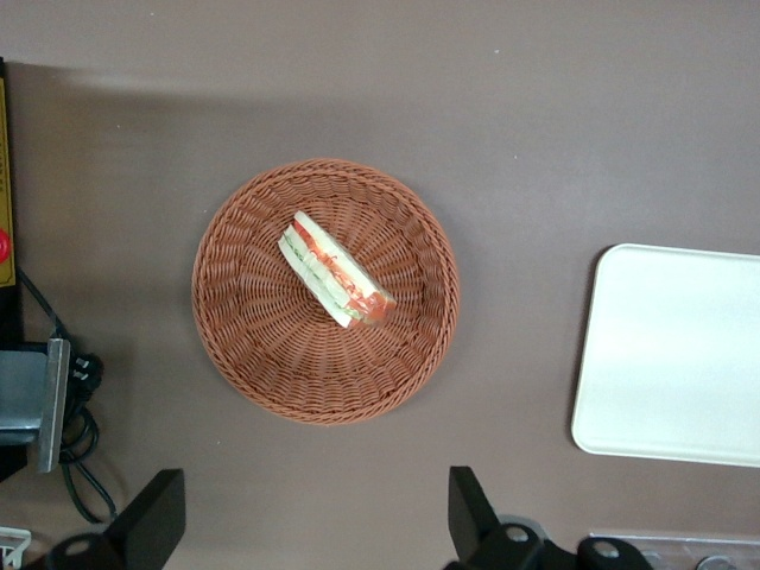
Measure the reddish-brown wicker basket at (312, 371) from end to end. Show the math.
True size ≈ 29.2 cm
Opposite edges: (192, 291), (458, 291)
Apparent size = 458 - 192 = 266 px
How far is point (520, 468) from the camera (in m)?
0.592
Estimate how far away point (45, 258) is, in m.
0.552
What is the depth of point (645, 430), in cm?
58.4
